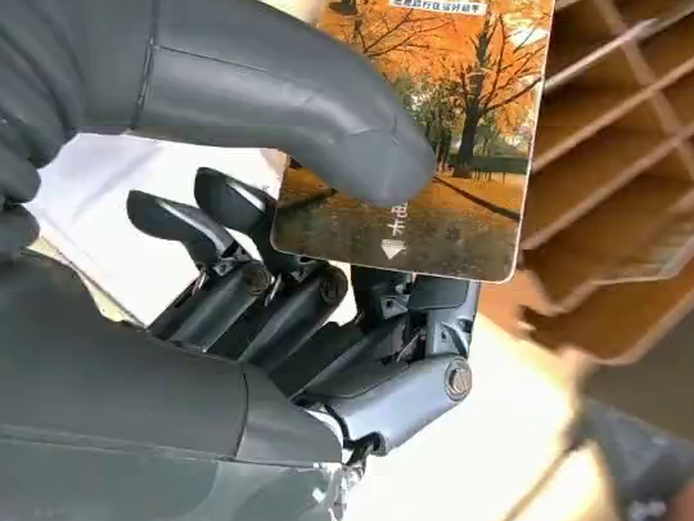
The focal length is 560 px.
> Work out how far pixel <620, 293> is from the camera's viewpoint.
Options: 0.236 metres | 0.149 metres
0.236 metres
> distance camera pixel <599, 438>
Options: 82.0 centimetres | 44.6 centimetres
44.6 centimetres
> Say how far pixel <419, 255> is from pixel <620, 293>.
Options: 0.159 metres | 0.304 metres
0.159 metres
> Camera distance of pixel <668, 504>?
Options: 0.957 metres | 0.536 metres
0.536 metres
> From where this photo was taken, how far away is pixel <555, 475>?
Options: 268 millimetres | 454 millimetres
454 millimetres
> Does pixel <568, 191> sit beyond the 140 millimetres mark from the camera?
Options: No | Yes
Yes
